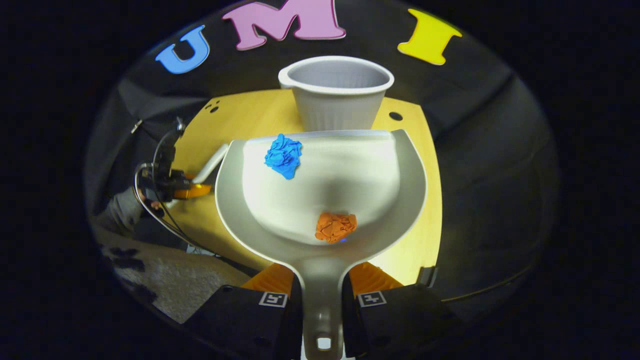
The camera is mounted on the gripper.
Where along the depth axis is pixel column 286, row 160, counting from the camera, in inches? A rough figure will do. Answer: 7 in.
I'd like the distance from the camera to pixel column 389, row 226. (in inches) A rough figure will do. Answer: 5 in.
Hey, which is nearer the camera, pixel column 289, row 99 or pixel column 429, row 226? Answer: Pixel column 429, row 226.
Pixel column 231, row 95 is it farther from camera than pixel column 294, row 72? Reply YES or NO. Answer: YES.
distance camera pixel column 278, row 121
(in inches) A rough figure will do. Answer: 17 in.
